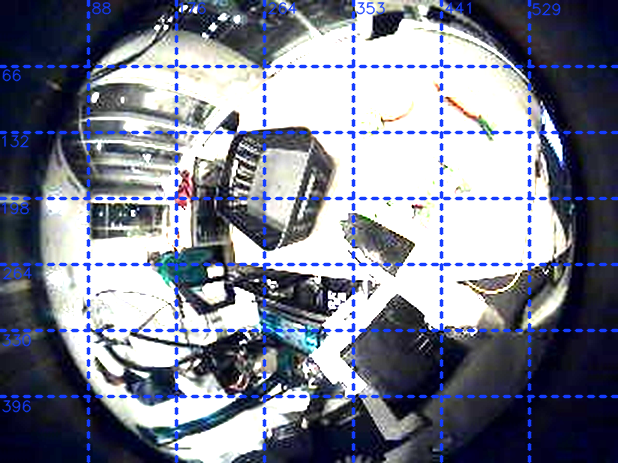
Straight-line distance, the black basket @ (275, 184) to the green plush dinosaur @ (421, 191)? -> About 17.1 inches, straight-line.
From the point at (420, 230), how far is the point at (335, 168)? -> Somewhere around 10.4 inches.
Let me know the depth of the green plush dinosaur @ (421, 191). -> The camera is 8.6 inches from the green plush dinosaur @ (421, 191).
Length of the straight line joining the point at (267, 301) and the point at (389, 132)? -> approx 24.4 inches
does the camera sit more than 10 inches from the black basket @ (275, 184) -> yes
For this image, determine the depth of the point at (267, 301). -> Its depth is about 17.8 inches.
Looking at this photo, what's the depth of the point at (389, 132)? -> About 11.5 inches.
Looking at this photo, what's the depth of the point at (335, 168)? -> It's roughly 14.9 inches from the lens.
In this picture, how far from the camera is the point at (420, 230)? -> 10.5 inches, roughly.
